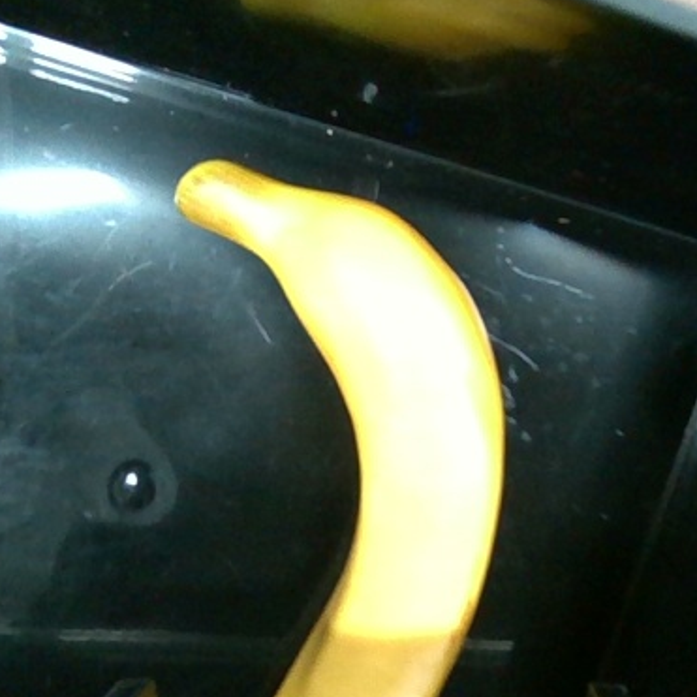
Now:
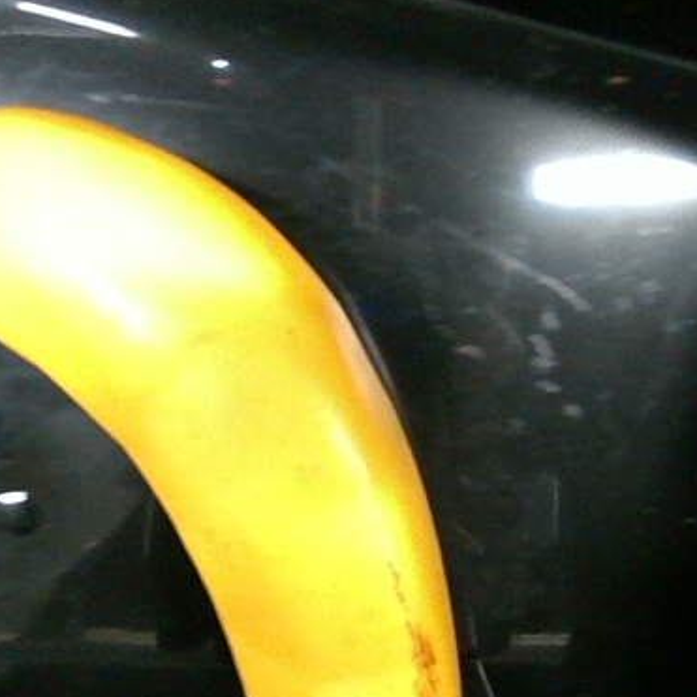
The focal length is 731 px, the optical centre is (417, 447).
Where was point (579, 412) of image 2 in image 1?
[530, 437]
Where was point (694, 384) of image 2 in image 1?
[608, 422]
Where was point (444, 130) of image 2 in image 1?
[448, 246]
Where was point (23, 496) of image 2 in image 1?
[141, 478]
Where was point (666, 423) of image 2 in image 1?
[588, 448]
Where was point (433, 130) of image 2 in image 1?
[440, 246]
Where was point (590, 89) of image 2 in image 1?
[546, 225]
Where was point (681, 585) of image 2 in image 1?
[596, 561]
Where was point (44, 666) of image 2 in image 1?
[144, 600]
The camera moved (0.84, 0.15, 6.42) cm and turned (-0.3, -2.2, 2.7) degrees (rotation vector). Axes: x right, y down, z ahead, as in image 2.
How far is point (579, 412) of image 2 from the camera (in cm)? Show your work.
Match in image 1: (530, 437)
Lens distortion: small
Without the rotation = (530, 437) rotated by (0.3, 2.2, -2.7) degrees = (558, 427)
Parallax in x = 558 - 579 = -21 px
Pixels from centre = 558 - 417 = 141 px
Depth = (focal length × move right - pixels from centre × move ahead) / parallax = (731 × 0.84 - 141 × 6.42) / (-21) = (614.04 - 905.22) / (-21) = -291.18 / (-21) = 13.9 cm
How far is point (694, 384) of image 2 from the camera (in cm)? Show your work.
Match in image 1: (608, 422)
Lens distortion: small
Without the rotation = (608, 422) rotated by (0.3, 2.2, -2.7) degrees = (637, 408)
Parallax in x = 637 - 694 = -57 px
Pixels from centre = 637 - 417 = 220 px
Depth = (focal length × move right - pixels from centre × move ahead) / parallax = (731 × 0.84 - 220 × 6.42) / (-57) = (614.04 - 1412.4) / (-57) = -798.36 / (-57) = 14.0 cm
